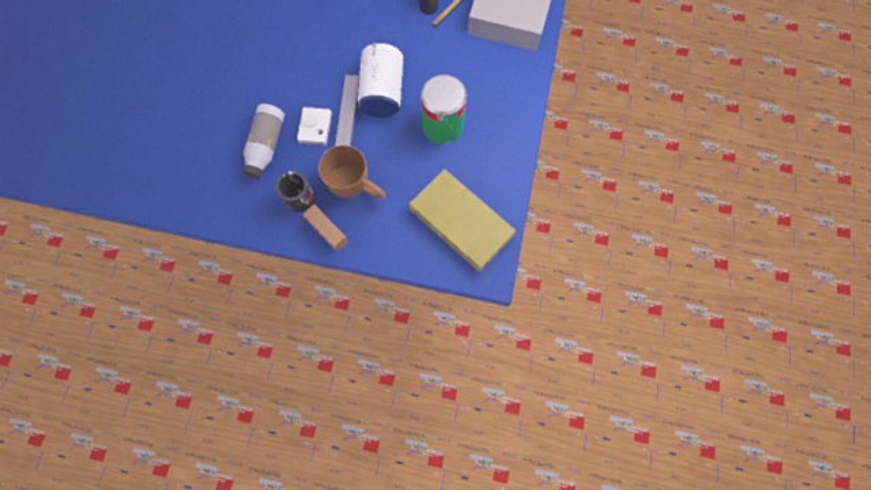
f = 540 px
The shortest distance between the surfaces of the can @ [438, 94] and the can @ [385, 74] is 4.1 cm.
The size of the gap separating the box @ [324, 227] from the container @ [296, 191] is 1.2 cm.
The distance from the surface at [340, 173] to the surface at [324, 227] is 11.6 cm.
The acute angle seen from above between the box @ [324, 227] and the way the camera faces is 45°.
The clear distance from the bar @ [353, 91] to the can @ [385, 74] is 1.1 cm.
